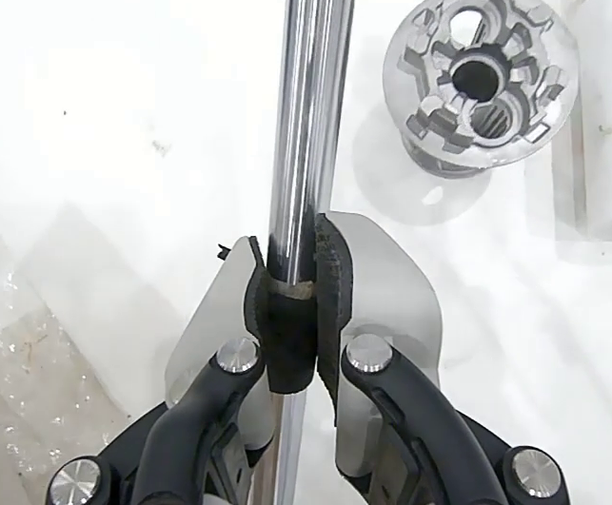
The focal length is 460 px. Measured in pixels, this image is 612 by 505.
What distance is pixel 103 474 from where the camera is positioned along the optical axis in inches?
2.99

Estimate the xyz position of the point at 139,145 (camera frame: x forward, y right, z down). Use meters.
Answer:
(0.217, -0.079, -0.049)

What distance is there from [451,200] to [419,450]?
131mm

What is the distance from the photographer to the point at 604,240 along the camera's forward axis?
0.168m

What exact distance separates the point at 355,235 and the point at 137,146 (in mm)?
147

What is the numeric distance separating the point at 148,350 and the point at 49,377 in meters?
0.051

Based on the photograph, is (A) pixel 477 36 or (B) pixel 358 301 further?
(A) pixel 477 36

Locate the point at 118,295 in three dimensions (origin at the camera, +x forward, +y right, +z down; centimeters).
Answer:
(21.6, -8.7, 2.0)

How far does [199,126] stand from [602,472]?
0.222 metres

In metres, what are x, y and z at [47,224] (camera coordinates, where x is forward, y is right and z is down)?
(0.225, -0.124, -0.013)

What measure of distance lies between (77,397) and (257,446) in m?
0.158

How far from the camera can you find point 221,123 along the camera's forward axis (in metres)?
0.209

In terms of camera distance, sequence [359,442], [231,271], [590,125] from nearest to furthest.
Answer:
[359,442], [231,271], [590,125]

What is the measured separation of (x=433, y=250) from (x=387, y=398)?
117 mm

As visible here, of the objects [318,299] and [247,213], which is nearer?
[318,299]

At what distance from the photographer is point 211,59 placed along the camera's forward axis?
0.690ft

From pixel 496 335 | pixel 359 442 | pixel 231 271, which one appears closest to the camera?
pixel 359 442

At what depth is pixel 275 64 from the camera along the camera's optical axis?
20.4 cm

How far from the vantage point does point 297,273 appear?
0.119m

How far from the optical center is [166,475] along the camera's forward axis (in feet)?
0.226

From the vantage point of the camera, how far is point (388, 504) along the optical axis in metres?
0.084

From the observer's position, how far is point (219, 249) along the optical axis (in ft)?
0.678

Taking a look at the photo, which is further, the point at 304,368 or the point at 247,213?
the point at 247,213
